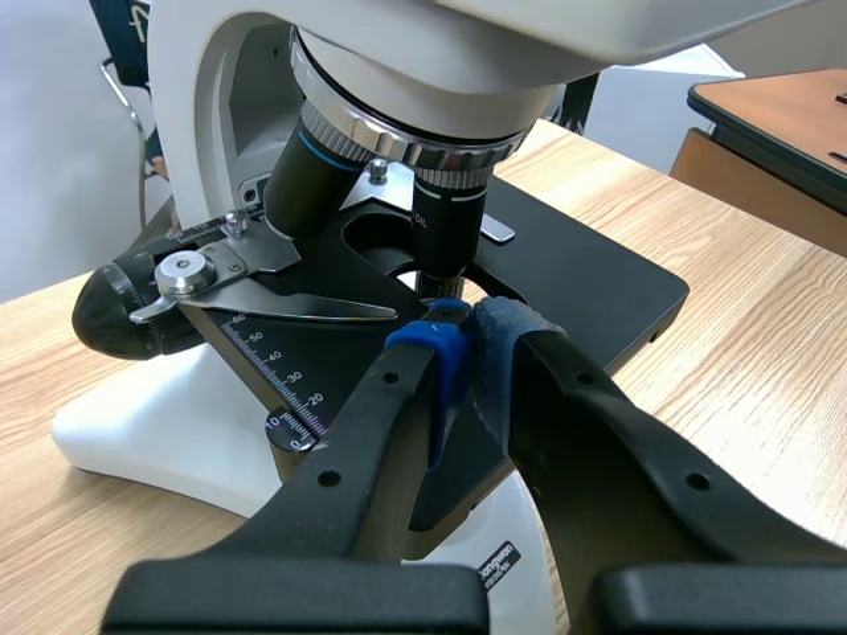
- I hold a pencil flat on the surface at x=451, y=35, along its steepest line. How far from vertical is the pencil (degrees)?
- Approx. 2°
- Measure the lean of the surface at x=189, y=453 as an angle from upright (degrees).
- Approx. 51°
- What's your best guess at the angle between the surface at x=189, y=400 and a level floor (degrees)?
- Approx. 19°
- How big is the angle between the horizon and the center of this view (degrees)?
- Approx. 43°
